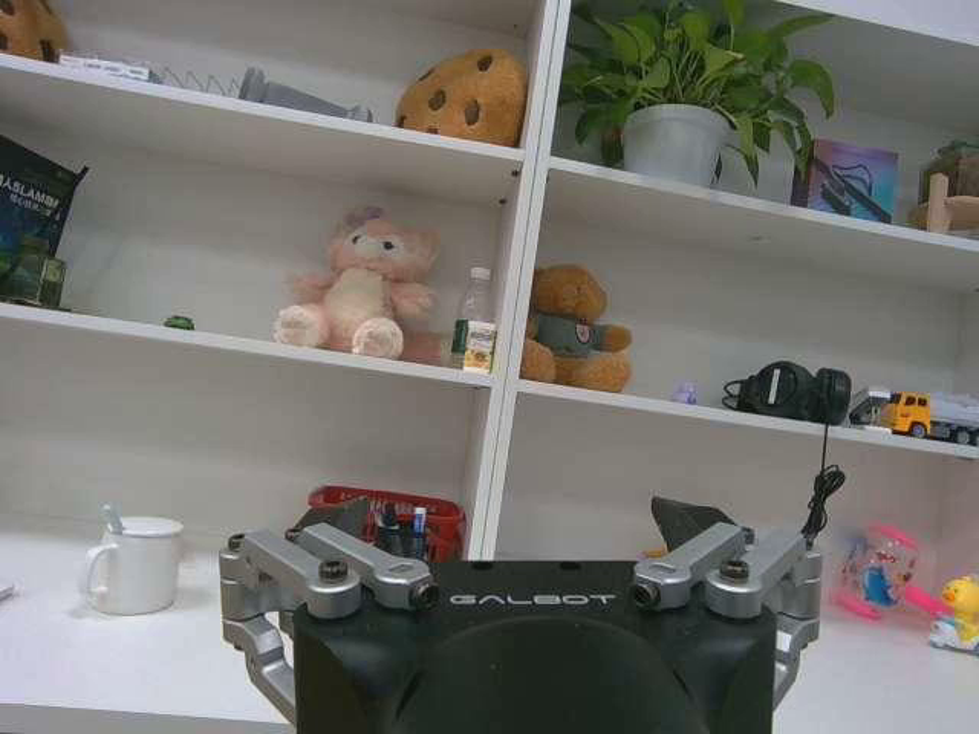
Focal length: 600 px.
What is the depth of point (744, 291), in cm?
117.2
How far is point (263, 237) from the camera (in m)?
1.068
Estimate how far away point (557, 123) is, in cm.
110.5
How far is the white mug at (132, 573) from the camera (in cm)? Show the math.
True size: about 11.0 cm
Opposite edges: (128, 614), (138, 517)
Size in the image = sqrt((138 - 128)^2 + (614 - 517)^2) = 98 px
Depth = focal length * true size / size in the image = 600 * 11.0 / 98 = 67.3 cm
